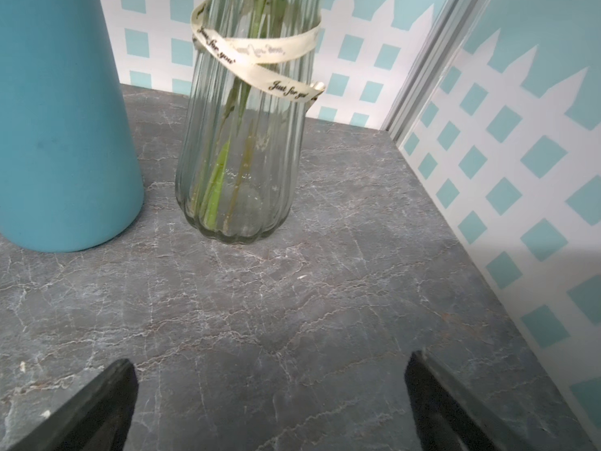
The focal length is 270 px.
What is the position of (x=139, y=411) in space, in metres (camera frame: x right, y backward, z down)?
(-0.089, -0.139, 0.095)

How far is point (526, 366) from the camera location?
24.9 cm

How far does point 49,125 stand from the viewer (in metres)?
0.132

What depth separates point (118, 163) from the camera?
176mm

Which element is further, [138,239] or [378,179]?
[378,179]

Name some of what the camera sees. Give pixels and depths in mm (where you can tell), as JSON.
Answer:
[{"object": "teal vase", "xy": [22, 128], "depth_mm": 124}, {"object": "ribbed glass vase", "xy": [242, 158]}]

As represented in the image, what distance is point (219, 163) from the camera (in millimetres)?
194

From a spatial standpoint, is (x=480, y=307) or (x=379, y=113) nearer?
(x=480, y=307)

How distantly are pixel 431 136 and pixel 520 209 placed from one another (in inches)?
6.60

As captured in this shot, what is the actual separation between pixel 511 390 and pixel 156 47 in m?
0.528

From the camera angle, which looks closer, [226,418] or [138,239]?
[226,418]

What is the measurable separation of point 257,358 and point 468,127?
15.59 inches

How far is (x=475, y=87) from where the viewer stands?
1.296ft

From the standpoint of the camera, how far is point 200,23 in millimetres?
147

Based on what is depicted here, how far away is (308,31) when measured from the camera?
0.507ft

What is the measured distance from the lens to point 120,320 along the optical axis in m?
0.165

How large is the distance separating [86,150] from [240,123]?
0.097 meters

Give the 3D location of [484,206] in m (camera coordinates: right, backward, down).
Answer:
(0.226, -0.374, -0.022)
